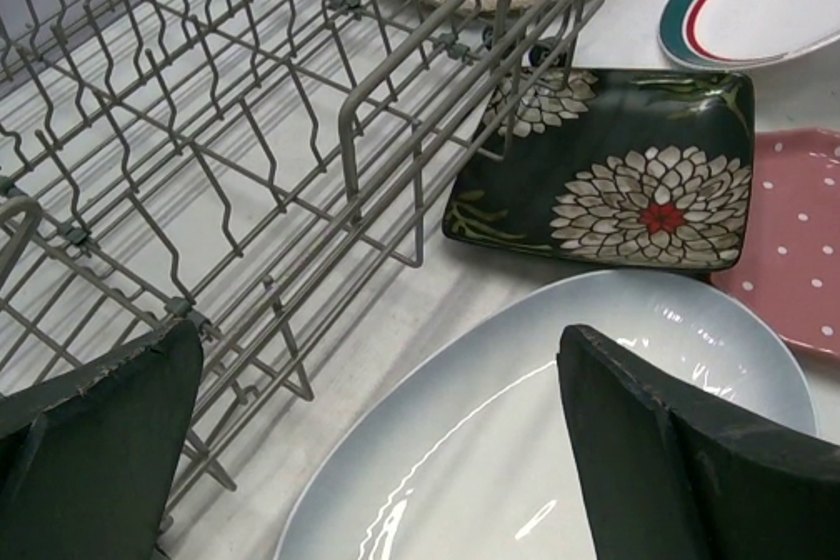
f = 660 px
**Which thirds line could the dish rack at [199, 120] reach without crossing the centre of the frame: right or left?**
left

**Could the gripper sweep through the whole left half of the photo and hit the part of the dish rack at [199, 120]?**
yes

